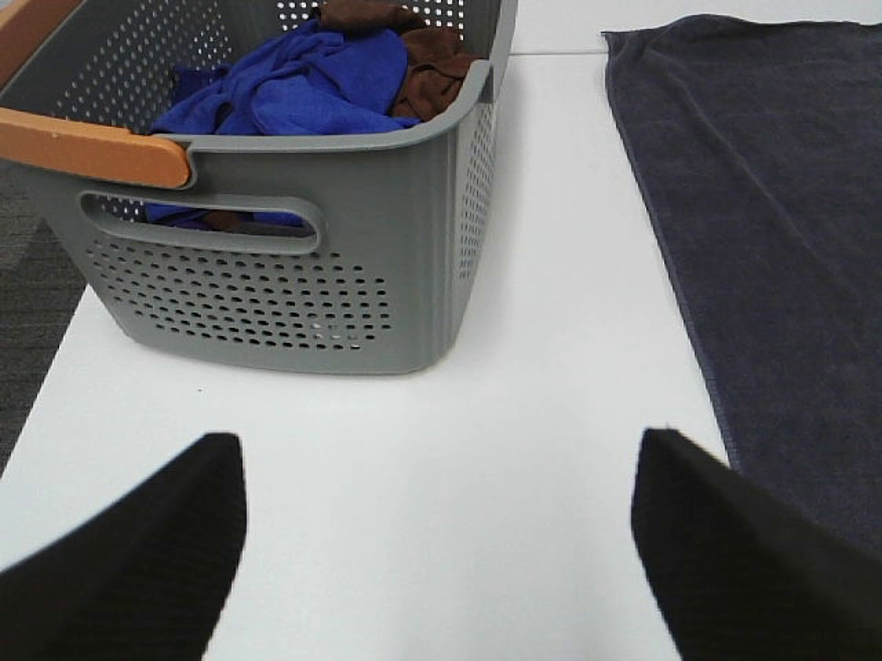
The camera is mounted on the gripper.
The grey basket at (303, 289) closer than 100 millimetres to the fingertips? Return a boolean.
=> False
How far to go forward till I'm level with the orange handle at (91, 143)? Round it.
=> Something like 20 centimetres.
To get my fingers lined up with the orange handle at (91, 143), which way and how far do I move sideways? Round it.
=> For the orange handle at (91, 143): 14 centimetres to the left.
